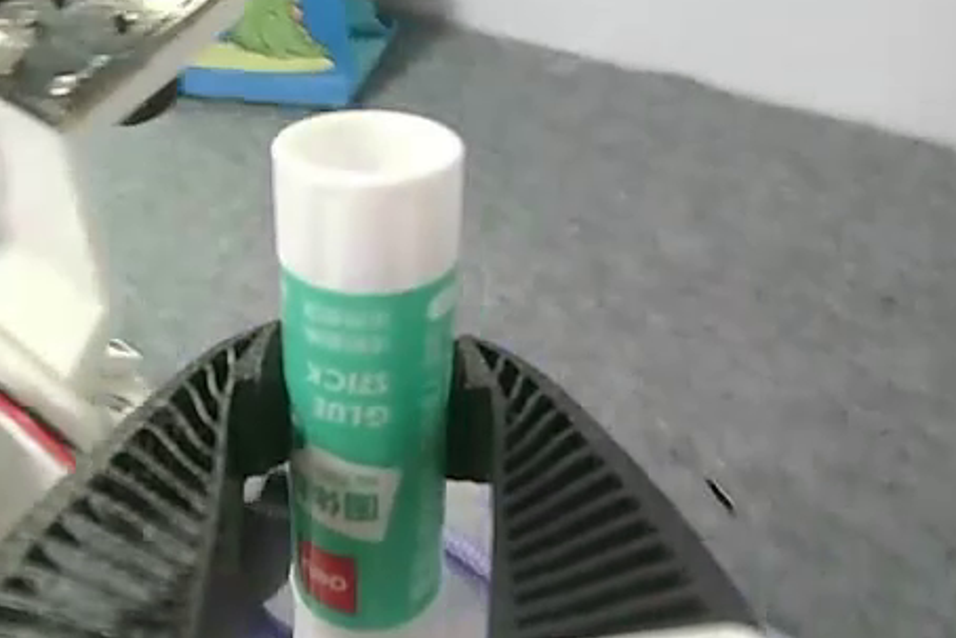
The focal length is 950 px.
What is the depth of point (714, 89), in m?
0.552
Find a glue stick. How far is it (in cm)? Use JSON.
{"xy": [365, 373], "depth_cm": 11.4}
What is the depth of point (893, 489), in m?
0.361
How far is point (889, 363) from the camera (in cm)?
39.9
